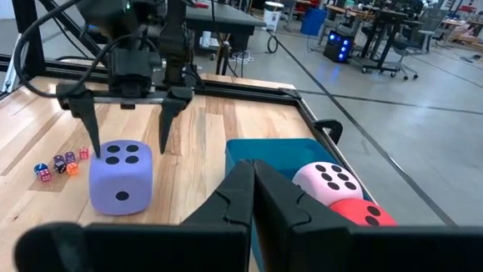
Operator: If a robot asked for the leftmost of the small orange die at (72, 168) and the red die at (361, 210) picked the small orange die at (72, 168), did it make a mistake?
Robot: no
Operator: From the camera's view, to catch the small orange die at (72, 168) before it topples sideways into the red die at (361, 210), put the support on its right or left side?
Robot: right
Operator: If the pink die at (326, 181) were pulled directly toward the purple die at (120, 180), would it move to the left or right in the image?
Robot: left
